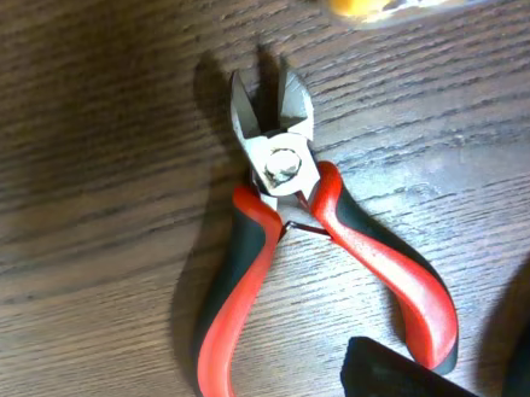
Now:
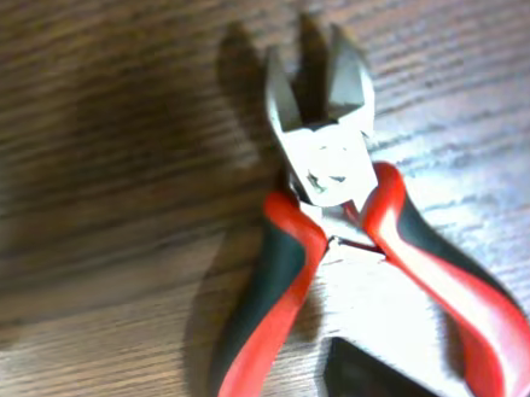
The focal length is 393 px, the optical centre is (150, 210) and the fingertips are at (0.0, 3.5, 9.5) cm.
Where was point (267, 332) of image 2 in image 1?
[237, 301]
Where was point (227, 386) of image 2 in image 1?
[206, 348]
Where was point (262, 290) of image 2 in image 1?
[232, 268]
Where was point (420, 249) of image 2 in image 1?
[356, 231]
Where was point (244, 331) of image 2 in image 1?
[219, 301]
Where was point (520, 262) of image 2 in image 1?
[444, 242]
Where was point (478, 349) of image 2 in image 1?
[411, 315]
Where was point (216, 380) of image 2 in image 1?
[197, 344]
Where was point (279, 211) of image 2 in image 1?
[244, 201]
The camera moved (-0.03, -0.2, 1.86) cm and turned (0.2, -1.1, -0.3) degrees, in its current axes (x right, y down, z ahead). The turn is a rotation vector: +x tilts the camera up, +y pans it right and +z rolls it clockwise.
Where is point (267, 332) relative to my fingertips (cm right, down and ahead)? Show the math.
Match in image 1: (237, 301)
Lens distortion: small
Corrected for the turn = (237, 301) rotated by (-0.2, 1.1, 0.3) degrees = (245, 303)
Shift in y = 303 - 332 = -29 px
Pixels from centre = 303 - 210 = 93 px
Depth = (focal length * move down - pixels from centre * move ahead) / shift = (393 * (-0.2) - 93 * 1.86) / (-29) = (-78.6 - 172.98) / (-29) = -251.58 / (-29) = 8.7 cm
Right of the camera = (x - centre x) * depth / focal length = (267 - 150) * 8.7 / 393 = 2.6 cm
Down from the camera = (y - centre y) * depth / focal length = (332 - 210) * 8.7 / 393 = 2.7 cm
From the fingertips = (right, down, depth) - fingertips = (2.6, 2.7, 8.7) - (0.0, 3.5, 9.5) = (2.6, -0.8, -0.8) cm
Between the fingers? maybe
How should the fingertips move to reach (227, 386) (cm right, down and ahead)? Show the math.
Match in image 1: (206, 348)
Lens distortion: small
Corrected for the turn = (206, 348) rotated by (-0.2, 1.1, 0.3) degrees = (213, 350)
Shift in y = 350 - 386 = -36 px
Pixels from centre = 350 - 210 = 140 px
Depth = (focal length * move down - pixels from centre * move ahead) / shift = (393 * (-0.2) - 140 * 1.86) / (-36) = (-78.6 - 260.4) / (-36) = -339 / (-36) = 9.4 cm
Right of the camera = (x - centre x) * depth / focal length = (227 - 150) * 9.4 / 393 = 1.8 cm
Down from the camera = (y - centre y) * depth / focal length = (386 - 210) * 9.4 / 393 = 4.2 cm
From the fingertips = (right, down, depth) - fingertips = (1.8, 4.2, 9.4) - (0.0, 3.5, 9.5) = (1.8, 0.7, -0.1) cm
Between the fingers? yes
